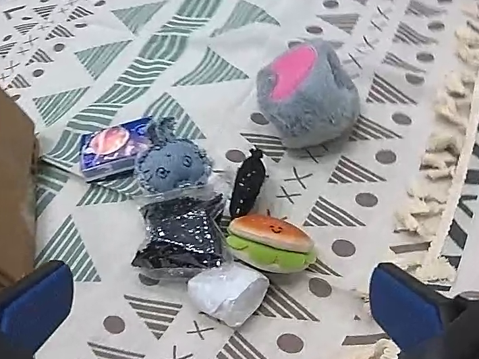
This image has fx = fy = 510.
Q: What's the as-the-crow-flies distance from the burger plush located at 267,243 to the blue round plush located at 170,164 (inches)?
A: 5 in
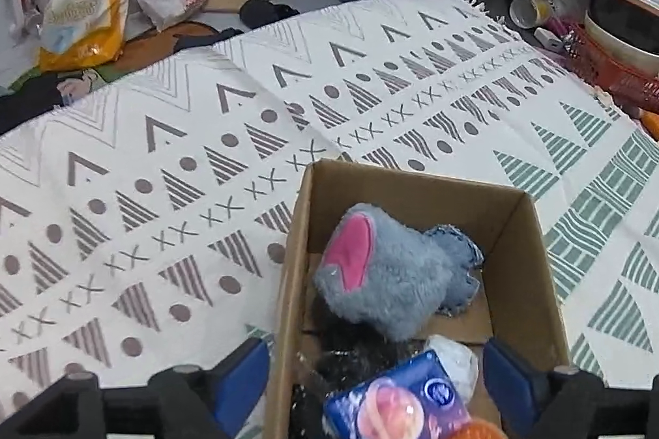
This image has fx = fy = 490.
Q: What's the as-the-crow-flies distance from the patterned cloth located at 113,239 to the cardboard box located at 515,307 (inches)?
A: 12 in
